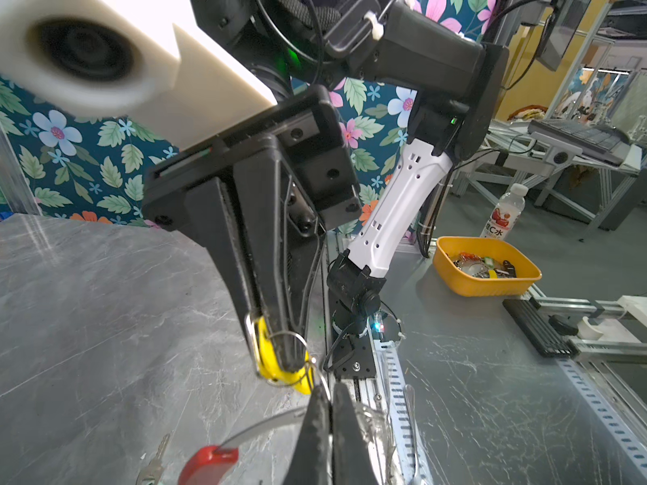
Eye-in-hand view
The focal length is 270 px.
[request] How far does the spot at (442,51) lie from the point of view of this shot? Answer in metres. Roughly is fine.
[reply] 0.26 m
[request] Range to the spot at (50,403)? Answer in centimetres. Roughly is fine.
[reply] 36 cm
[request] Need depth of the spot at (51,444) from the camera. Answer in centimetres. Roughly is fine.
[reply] 33 cm
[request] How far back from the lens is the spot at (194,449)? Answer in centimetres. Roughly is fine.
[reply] 34 cm
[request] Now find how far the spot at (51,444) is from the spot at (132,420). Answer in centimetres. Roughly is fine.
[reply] 8 cm
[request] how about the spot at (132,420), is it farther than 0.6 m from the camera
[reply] nope
